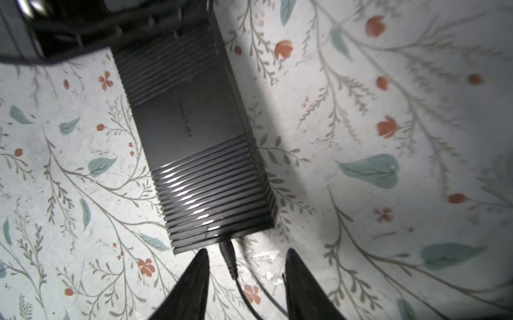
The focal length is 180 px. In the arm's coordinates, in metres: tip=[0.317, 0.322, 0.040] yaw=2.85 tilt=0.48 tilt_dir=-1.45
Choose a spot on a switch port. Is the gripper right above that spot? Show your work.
Switch port: pixel (224, 240)
Going straight down, the gripper lands at: (255, 230)
Offset right in the picture ≈ -0.014 m
Offset up in the picture ≈ 0.004 m
Picture right, in the arm's axes = (cos(yaw), sin(yaw)) = (cos(2.85), sin(2.85)) = (-0.958, 0.287)
Picture up, in the arm's axes = (-sin(yaw), cos(yaw)) = (-0.287, -0.958)
Move = offset right × picture right + offset up × picture up = -0.014 × (-0.958, 0.287) + 0.004 × (-0.287, -0.958) = (0.012, -0.008) m
Target = tip + move = (0.317, 0.322) + (0.012, -0.008) = (0.329, 0.314) m
Distance to move = √(0.012² + (-0.008)²) = 0.014 m
Lined up (within 0.02 m)? 0.014 < 0.02, so yes
